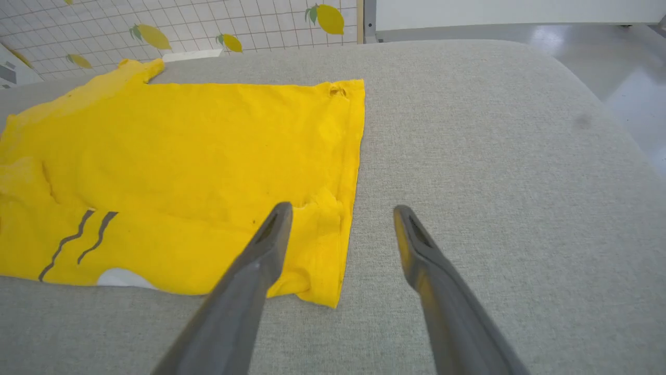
I'd like the distance from the camera to the surface at (611, 325). (in mm)
Answer:
170
500 millimeters: is the surface at (470, 70) farther than that from the camera? Reply YES or NO.
Answer:
NO
What is the distance between the camera and the surface at (207, 215) in mm?
Answer:
223
What distance separates the surface at (341, 33) from the camera in mm?
Answer:
827
distance the surface at (375, 296) and the surface at (207, 215)
(in mm)
Answer:
154
Judge whether the surface at (375, 296) lies more than 400 millimeters away from the camera. Reply YES or NO.
Answer:
NO
How far away does the surface at (59, 324) sit from the point where this was shot in mm?
Answer:
192
